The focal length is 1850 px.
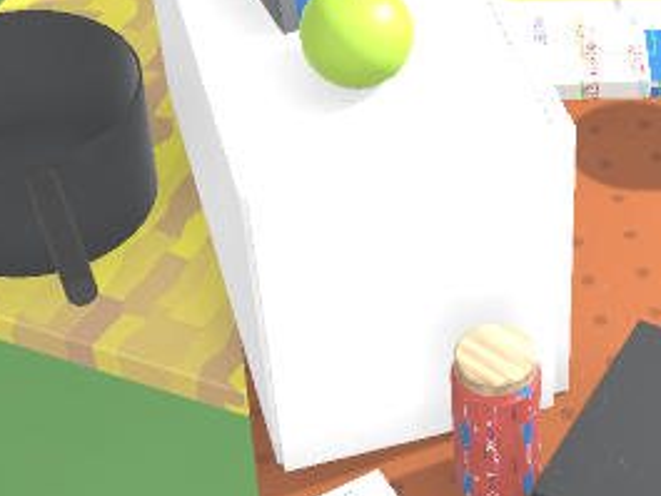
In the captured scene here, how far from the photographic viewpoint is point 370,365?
1.294 m

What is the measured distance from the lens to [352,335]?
4.164ft

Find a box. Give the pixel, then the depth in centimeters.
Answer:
(649, 444), 130.0 centimeters

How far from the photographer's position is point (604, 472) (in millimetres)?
1286

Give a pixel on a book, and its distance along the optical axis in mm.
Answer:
(599, 46), 1649 mm

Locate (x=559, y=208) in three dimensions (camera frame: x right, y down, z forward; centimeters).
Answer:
(15.5, -2.7, 124.7)

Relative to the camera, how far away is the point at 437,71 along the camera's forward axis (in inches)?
49.30

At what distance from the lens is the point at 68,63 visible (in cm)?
160.3

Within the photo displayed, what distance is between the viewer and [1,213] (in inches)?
57.57

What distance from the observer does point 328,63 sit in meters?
1.208

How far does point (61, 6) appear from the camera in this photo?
1.770 m
